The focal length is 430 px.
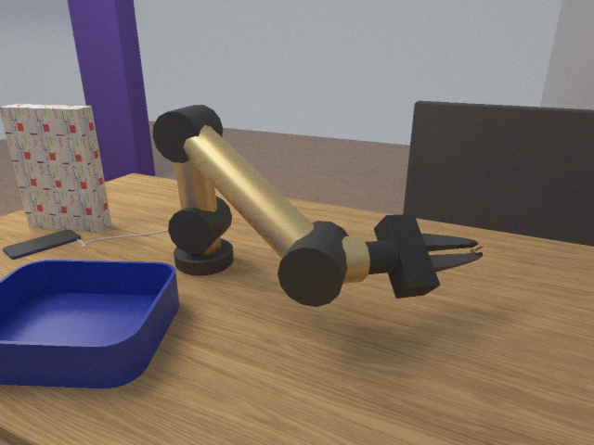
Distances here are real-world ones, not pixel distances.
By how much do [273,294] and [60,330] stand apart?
0.363 meters

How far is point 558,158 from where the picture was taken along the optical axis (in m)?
1.381

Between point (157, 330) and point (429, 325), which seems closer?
point (157, 330)

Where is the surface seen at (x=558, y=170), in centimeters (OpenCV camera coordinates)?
(84.4, -16.9, 139.2)

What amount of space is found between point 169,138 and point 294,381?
480 mm

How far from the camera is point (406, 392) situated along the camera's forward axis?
0.587 meters

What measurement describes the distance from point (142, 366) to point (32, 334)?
0.224 m

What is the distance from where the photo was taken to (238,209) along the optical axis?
0.718 m

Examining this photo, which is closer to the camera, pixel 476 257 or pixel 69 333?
pixel 69 333

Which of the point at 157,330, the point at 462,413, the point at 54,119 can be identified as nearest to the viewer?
the point at 462,413

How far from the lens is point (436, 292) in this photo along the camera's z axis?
2.711 feet

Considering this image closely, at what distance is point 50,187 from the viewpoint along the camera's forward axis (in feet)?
3.480

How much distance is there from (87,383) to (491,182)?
4.481ft

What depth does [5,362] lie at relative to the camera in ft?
1.913

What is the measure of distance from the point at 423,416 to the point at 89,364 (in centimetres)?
44.4

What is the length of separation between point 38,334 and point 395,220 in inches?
24.07

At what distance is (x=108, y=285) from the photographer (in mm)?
804

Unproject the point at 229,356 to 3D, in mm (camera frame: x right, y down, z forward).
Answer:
(-102, 204, 655)

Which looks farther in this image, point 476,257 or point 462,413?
point 476,257

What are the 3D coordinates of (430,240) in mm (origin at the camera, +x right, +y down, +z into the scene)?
(225, 31, 728)

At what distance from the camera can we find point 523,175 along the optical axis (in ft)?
4.728

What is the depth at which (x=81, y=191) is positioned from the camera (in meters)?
1.050

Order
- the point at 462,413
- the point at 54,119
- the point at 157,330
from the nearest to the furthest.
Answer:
the point at 462,413, the point at 157,330, the point at 54,119
